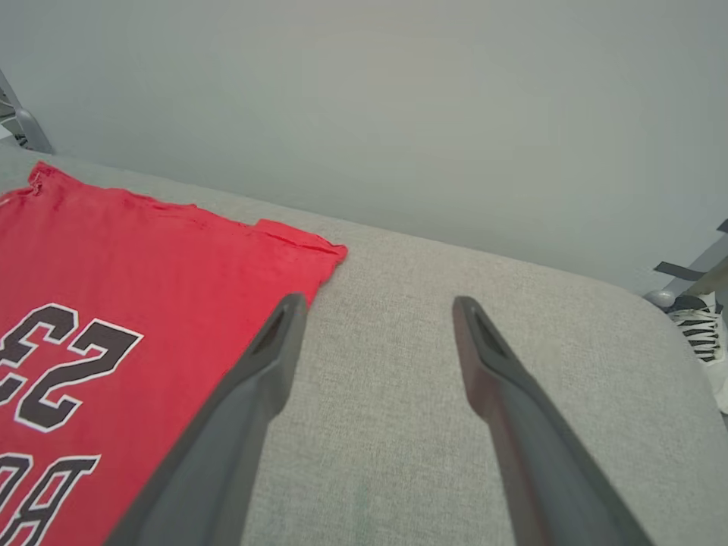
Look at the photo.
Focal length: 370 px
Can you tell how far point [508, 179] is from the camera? Its depth is about 463 mm.
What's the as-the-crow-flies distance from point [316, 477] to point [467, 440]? About 103 mm apart.
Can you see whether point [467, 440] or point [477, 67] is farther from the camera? Point [477, 67] is the more distant one.
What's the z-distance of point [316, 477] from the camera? Point [316, 477] sits about 227 mm away.
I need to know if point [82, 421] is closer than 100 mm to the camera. No
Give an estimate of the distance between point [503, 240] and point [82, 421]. Roughly 505 mm.
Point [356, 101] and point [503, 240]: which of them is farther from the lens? Point [503, 240] is more distant.
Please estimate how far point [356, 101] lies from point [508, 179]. They're about 209 mm apart.
